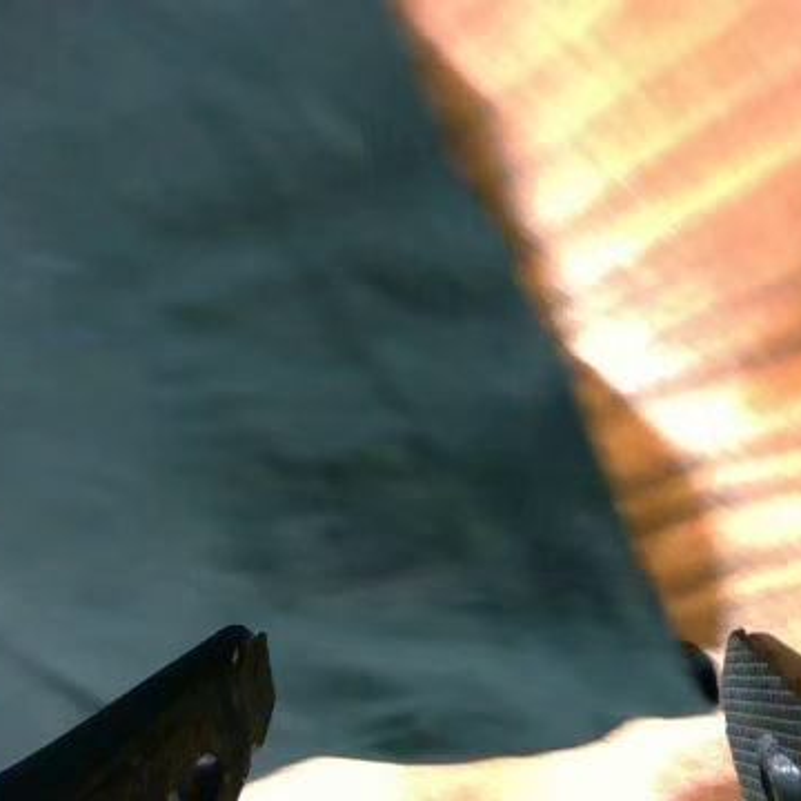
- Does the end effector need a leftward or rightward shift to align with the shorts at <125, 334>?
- Left.
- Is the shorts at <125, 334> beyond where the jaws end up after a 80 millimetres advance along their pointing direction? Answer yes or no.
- No.
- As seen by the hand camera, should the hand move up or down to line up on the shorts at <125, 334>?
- Up.
